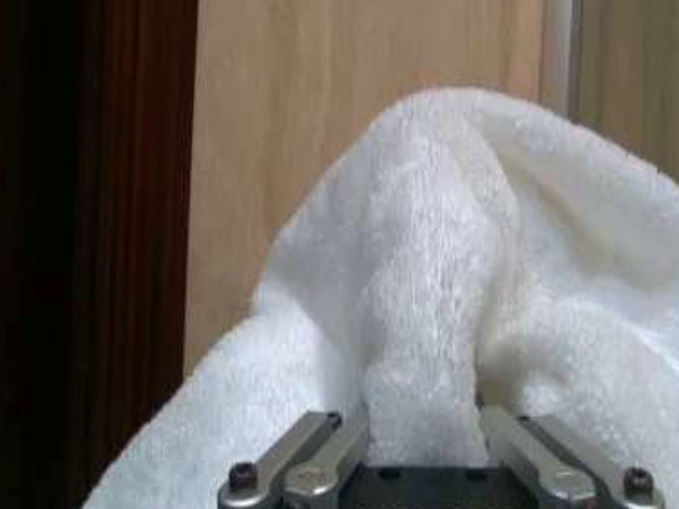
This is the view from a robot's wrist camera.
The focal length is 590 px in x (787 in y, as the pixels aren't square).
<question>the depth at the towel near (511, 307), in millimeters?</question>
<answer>190 mm.</answer>
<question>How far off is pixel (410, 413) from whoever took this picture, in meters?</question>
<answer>0.164 m.</answer>
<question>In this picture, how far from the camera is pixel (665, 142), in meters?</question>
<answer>0.658 m.</answer>
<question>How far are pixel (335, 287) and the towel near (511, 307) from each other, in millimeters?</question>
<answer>61 mm.</answer>
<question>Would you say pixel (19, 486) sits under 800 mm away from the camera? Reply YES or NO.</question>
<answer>YES.</answer>
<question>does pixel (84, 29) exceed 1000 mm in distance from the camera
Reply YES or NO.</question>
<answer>NO.</answer>
